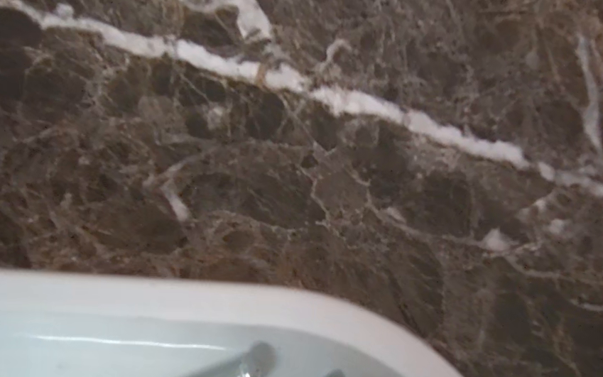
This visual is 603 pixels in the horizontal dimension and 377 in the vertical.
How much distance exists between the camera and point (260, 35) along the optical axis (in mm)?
149

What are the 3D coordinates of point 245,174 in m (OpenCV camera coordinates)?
(-0.015, -0.003, 0.142)

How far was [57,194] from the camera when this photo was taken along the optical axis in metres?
0.141

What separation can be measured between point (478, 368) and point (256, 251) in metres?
0.073

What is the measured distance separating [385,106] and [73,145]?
8.9 centimetres

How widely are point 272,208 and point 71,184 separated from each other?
5.6 centimetres

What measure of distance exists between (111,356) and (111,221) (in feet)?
0.114

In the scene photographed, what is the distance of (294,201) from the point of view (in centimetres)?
14.1

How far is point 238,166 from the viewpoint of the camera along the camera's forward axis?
142 millimetres

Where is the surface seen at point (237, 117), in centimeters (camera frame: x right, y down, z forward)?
(-1.8, -1.8, 14.5)

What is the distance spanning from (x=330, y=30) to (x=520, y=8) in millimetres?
59

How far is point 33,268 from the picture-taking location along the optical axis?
0.451 feet

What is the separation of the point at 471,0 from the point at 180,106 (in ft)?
0.299

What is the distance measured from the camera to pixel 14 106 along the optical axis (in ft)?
0.476

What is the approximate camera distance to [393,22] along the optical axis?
5.89 inches

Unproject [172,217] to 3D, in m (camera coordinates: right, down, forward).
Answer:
(-0.036, 0.009, 0.140)

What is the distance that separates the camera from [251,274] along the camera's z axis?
0.450ft

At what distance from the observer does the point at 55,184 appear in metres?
0.141
